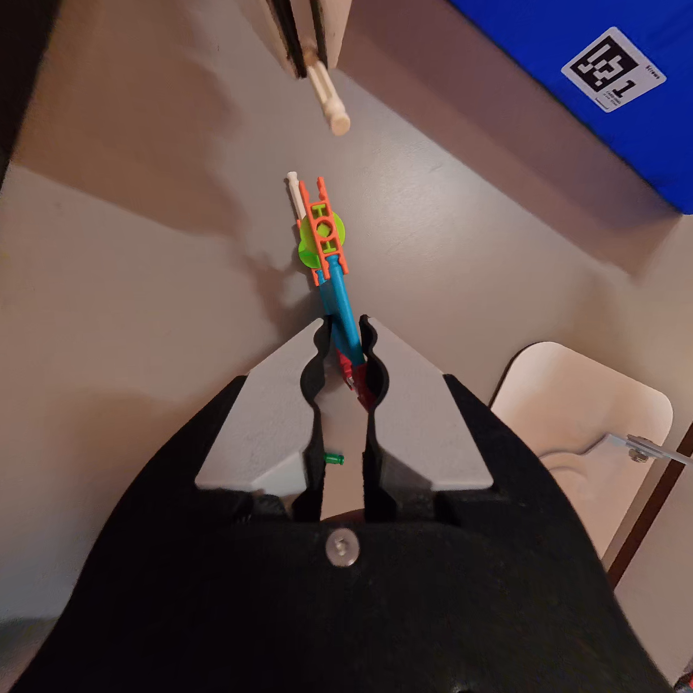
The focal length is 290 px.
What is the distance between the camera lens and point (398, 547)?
4.9cm

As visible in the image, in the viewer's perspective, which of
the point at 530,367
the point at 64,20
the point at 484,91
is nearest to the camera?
the point at 64,20

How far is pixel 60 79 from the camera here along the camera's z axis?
0.451 feet

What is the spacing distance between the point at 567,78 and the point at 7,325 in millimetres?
334

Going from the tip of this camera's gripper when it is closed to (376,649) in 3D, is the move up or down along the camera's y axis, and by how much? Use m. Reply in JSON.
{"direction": "down", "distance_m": 0.056}

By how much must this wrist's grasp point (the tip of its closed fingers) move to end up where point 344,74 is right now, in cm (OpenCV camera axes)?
(-0.1, -13.4, 0.7)

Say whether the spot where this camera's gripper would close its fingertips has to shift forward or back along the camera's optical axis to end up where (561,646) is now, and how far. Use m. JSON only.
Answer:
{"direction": "back", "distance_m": 0.113}

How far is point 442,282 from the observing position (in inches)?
7.49

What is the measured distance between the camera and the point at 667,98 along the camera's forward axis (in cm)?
15.0

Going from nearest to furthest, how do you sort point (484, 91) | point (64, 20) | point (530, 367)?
point (64, 20), point (484, 91), point (530, 367)

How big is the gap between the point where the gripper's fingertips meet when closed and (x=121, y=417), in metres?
0.143

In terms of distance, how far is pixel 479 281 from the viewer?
0.195 meters

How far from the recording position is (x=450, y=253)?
0.616 feet

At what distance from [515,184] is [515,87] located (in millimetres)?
55

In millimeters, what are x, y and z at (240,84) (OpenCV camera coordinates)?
(-55, -136, 151)

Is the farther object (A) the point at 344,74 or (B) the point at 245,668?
(A) the point at 344,74

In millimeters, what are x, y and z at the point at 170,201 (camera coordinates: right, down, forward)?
(-93, -77, 155)

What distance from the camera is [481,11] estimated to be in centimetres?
15.7

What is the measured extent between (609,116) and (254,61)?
0.207 metres

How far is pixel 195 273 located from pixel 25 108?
101mm

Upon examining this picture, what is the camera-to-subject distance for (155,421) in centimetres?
17.2

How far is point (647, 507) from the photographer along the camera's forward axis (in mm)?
261

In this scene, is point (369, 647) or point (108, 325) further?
point (108, 325)

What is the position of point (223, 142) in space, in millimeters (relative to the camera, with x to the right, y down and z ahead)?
(-65, -109, 154)

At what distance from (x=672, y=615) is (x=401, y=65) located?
21.15 inches

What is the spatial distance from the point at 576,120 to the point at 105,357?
0.321 metres

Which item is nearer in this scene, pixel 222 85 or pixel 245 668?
pixel 245 668
